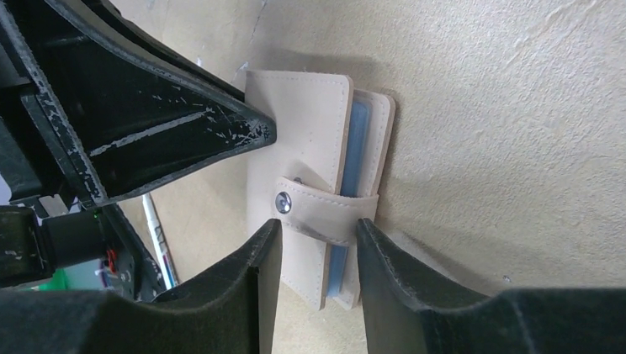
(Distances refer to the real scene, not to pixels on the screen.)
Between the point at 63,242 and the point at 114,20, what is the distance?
13.94 inches

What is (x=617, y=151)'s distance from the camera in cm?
9.7

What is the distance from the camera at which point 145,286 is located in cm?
40.4

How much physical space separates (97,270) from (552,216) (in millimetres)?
558

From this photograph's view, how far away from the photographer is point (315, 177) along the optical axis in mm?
160

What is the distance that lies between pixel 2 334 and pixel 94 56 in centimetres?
12.7

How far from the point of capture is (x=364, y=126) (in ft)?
0.49

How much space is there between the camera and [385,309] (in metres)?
0.08

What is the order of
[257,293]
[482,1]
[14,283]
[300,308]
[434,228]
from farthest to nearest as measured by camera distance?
1. [14,283]
2. [300,308]
3. [434,228]
4. [482,1]
5. [257,293]

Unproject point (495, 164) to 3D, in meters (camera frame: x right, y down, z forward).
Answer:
(0.061, -0.004, 0.121)

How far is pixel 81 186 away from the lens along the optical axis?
14.1cm

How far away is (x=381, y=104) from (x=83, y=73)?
111mm

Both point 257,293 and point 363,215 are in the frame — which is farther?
point 363,215

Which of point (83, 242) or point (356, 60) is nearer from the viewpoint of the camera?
point (356, 60)

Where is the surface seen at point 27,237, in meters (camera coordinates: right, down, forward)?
(-0.300, 0.064, 0.385)

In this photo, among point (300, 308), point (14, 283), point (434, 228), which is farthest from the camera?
point (14, 283)

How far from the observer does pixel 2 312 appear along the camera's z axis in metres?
0.03

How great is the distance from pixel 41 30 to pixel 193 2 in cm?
13.7

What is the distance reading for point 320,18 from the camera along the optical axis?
0.548 ft

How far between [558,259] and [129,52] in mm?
161

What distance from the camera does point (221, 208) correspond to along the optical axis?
0.861 ft

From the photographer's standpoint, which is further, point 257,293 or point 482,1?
point 482,1

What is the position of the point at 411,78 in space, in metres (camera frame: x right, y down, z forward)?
(0.037, -0.037, 0.139)
